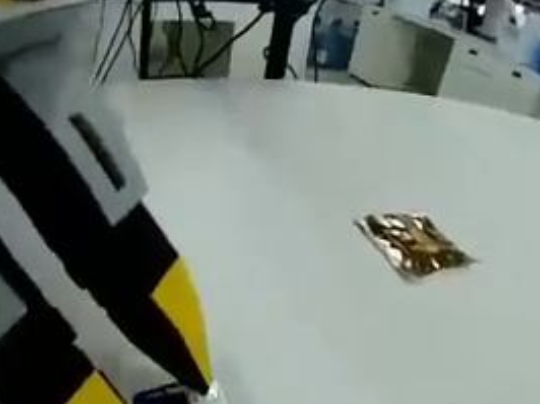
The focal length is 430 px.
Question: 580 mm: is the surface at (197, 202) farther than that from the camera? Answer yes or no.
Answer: no

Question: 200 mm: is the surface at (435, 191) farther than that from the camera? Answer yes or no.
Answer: yes

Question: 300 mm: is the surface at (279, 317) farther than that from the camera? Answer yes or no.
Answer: no

